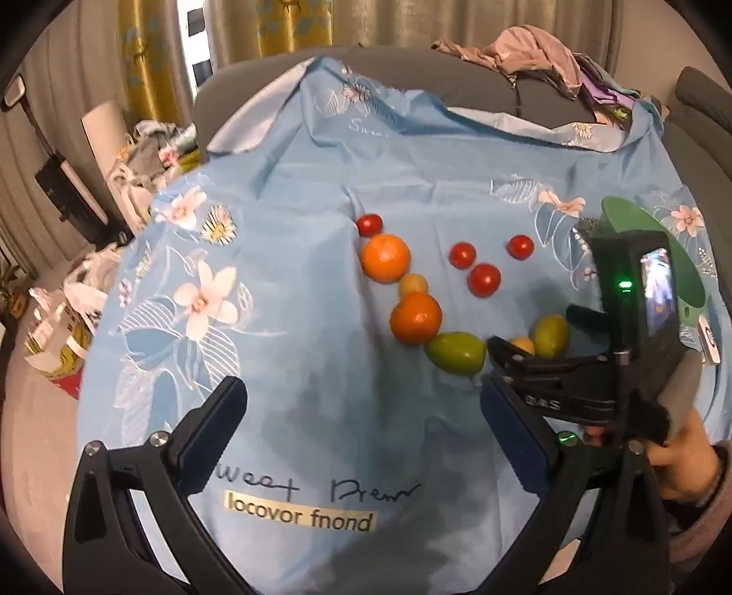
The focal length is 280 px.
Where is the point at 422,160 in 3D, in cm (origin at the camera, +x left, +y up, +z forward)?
(-9.1, 22.8, 41.5)

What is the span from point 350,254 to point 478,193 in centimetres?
20.8

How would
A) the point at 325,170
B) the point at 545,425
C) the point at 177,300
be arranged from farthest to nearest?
the point at 325,170, the point at 177,300, the point at 545,425

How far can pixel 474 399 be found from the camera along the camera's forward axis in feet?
0.620

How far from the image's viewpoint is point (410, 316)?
206 mm

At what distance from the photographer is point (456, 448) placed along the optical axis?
0.476 ft

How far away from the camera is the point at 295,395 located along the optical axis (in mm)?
194

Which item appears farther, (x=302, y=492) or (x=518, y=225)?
(x=518, y=225)

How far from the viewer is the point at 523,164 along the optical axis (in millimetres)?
434

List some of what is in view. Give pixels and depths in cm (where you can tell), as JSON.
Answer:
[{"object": "small yellow fruit", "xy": [523, 344]}, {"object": "tan fruit", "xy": [414, 285], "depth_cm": 23.7}, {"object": "green fruit", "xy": [551, 337], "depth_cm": 18.8}, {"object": "orange", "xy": [415, 318], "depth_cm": 20.5}]

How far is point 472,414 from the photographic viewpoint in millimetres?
156

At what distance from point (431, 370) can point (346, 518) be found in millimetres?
125

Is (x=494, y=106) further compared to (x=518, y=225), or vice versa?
(x=494, y=106)

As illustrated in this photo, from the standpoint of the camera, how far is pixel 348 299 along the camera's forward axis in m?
0.220

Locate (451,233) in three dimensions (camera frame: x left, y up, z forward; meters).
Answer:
(-0.097, 0.076, 0.309)

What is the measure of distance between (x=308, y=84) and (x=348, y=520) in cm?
64.6

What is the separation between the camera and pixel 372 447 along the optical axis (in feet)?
0.518

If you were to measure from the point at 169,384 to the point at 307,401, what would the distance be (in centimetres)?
12.7
